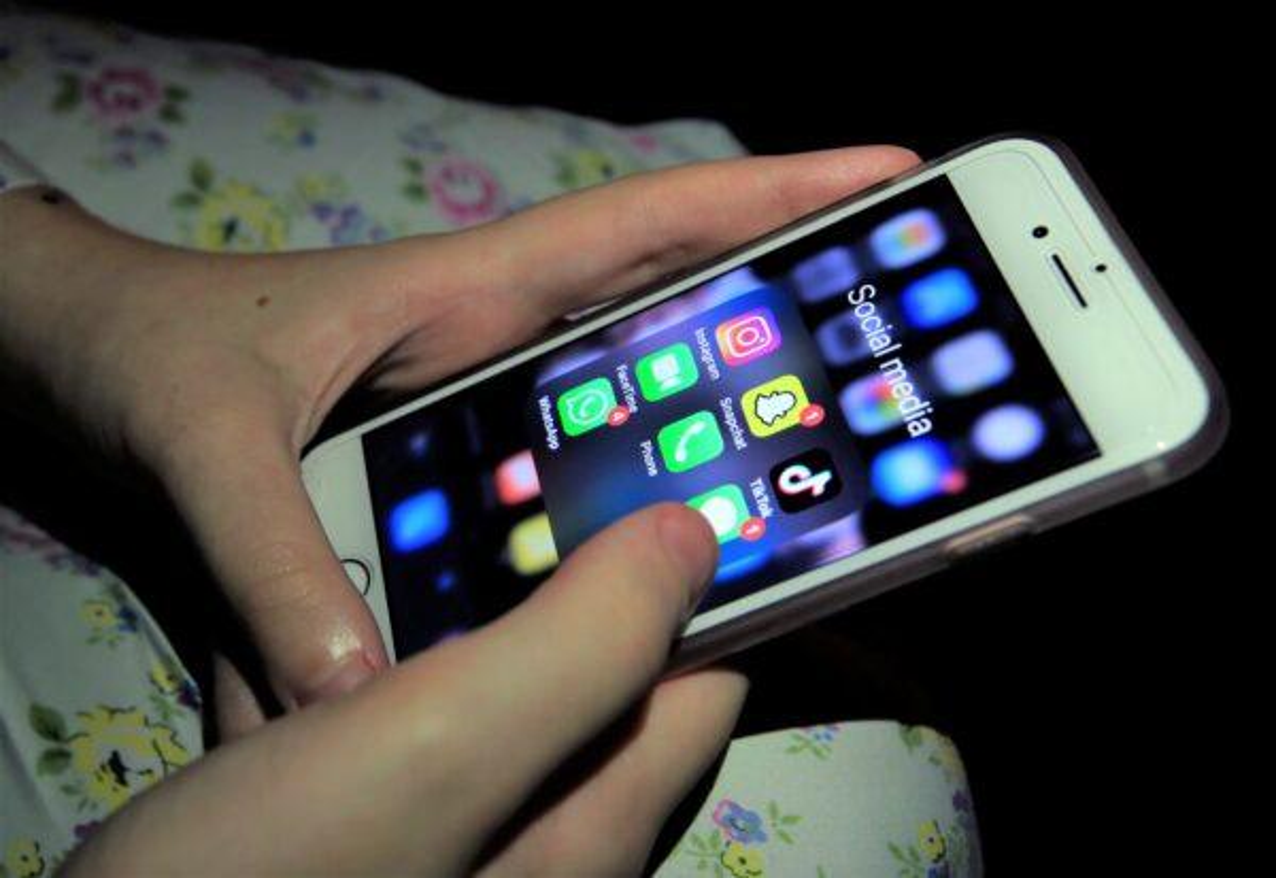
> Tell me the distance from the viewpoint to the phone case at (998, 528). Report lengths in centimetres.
20.1
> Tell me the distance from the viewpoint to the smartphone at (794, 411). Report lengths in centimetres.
22.3
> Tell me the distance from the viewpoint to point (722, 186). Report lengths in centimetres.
25.1
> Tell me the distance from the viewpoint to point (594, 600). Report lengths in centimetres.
18.1
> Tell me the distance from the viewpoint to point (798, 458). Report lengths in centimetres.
21.9
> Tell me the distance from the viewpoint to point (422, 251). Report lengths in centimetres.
24.6
